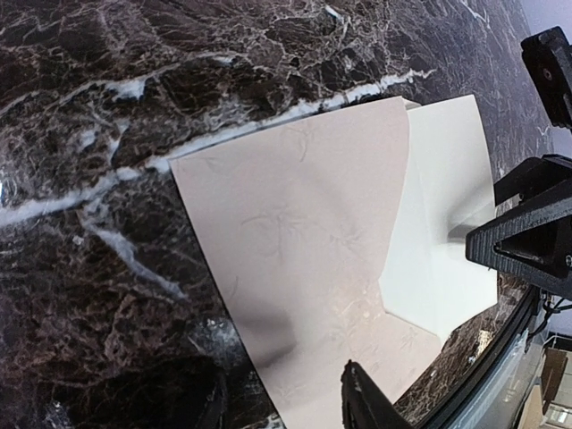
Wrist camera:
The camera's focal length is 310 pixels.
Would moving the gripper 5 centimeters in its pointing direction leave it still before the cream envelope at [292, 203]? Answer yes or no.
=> no
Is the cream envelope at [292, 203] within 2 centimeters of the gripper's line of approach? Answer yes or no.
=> no
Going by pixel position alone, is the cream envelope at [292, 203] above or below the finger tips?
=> above
